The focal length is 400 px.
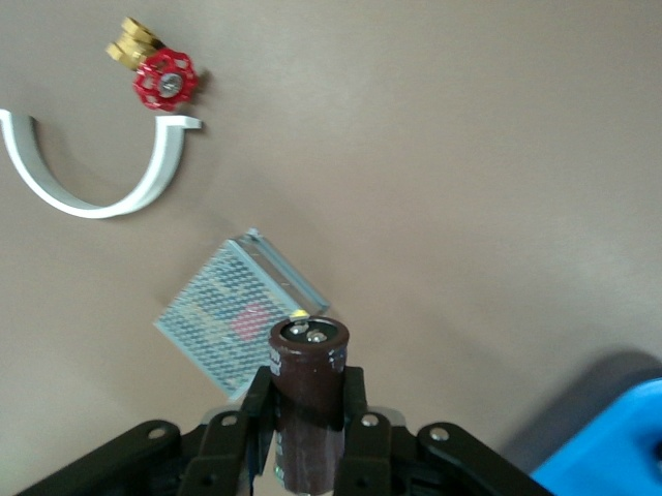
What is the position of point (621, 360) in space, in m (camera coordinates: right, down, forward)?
(0.233, 0.088, 0.323)

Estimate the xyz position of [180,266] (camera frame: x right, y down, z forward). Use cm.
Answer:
(-14.5, 1.3, 37.6)

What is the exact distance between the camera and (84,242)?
38.9 cm

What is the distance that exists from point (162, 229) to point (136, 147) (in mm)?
78

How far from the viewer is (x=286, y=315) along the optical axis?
32.6cm

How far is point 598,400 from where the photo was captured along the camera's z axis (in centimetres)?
33.3

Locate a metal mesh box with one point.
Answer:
(240, 316)

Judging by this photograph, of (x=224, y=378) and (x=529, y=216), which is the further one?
(x=224, y=378)

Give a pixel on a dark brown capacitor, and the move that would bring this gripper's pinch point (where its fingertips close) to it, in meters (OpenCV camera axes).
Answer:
(307,358), offset (0.001, -0.026, -0.028)

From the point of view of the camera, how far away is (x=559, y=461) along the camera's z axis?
0.317m

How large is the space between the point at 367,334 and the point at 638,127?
0.260 metres

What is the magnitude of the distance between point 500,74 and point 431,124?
2.35 inches

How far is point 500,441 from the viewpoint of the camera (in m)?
0.355

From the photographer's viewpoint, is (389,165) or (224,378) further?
(224,378)

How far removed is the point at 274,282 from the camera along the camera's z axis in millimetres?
323

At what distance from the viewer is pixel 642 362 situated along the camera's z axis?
320 mm

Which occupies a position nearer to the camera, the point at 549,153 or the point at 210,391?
the point at 549,153

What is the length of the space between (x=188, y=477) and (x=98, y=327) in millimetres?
383

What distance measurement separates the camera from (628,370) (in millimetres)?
324
